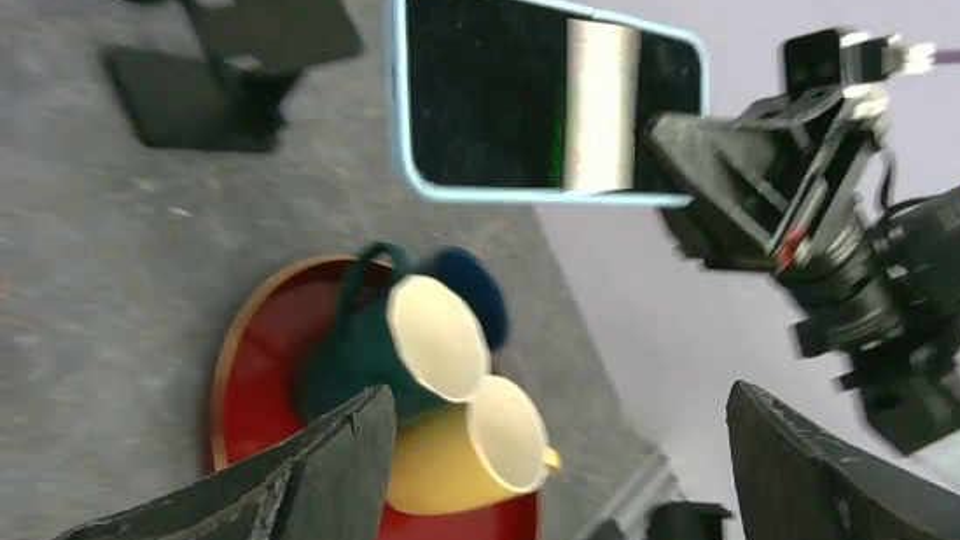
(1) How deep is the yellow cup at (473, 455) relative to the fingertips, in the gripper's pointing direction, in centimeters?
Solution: 12.3cm.
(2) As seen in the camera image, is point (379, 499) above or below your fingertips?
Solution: Below.
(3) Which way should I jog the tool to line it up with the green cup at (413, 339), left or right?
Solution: Left.
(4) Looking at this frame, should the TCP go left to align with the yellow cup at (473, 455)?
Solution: Yes.
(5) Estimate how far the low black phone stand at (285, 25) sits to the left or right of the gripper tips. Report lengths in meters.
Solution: 0.176m left.
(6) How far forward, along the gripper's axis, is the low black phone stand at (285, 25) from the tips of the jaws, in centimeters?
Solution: 33.2cm.
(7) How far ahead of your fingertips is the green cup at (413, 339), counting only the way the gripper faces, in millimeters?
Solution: 162mm.
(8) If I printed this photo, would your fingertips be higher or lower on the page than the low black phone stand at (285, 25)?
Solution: Lower.
